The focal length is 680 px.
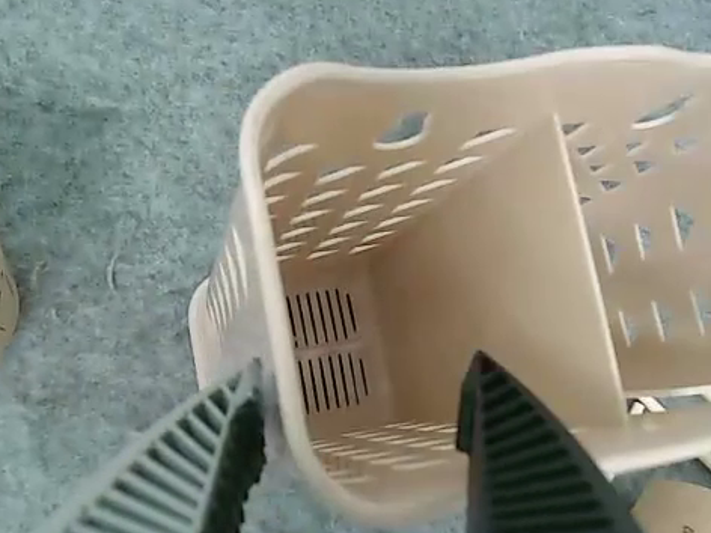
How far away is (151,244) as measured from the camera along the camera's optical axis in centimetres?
26.0

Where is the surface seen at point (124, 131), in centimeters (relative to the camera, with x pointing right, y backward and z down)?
(-9.1, -27.0, -5.3)

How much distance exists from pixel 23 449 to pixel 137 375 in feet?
0.15

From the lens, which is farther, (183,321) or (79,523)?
(183,321)

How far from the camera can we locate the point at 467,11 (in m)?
0.33

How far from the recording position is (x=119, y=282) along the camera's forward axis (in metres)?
0.25

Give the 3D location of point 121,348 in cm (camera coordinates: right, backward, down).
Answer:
(-8.7, -25.1, 3.1)

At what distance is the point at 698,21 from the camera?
1.180 ft

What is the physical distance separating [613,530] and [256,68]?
24.7cm

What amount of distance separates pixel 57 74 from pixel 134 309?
0.10m

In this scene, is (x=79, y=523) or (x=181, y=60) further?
(x=181, y=60)

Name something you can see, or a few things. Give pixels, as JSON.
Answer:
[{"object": "basket", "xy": [309, 103]}]

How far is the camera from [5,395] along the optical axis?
23.6 cm

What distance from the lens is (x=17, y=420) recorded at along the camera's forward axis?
0.773 ft

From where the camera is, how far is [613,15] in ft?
1.14

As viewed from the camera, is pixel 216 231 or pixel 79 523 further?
pixel 216 231

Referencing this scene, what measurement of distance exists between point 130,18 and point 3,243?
0.340 feet

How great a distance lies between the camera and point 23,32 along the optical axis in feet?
0.87
